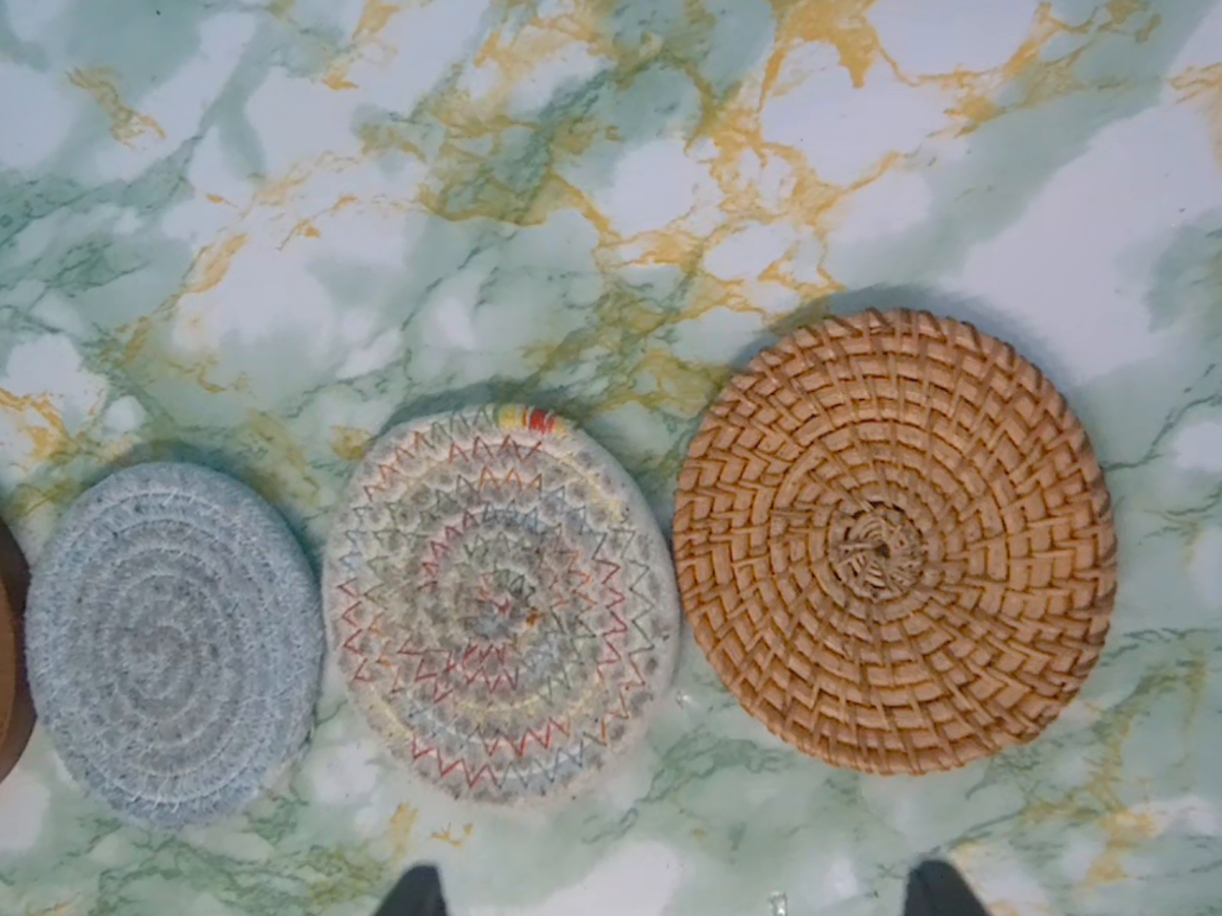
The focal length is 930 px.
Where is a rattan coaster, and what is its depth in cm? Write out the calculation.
Location: (890, 519)
Opposite edges: (688, 611), (1099, 474)
Size in pixels = √((1099 − 688)² + (611 − 474)²) = 433 px
Actual size ≈ 10.2 cm
Depth = focal length × actual size ÷ size in pixels = 930 × 10.2 ÷ 433 = 21.9 cm
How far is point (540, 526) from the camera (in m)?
0.247
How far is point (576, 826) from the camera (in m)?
0.253
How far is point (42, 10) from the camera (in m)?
0.295
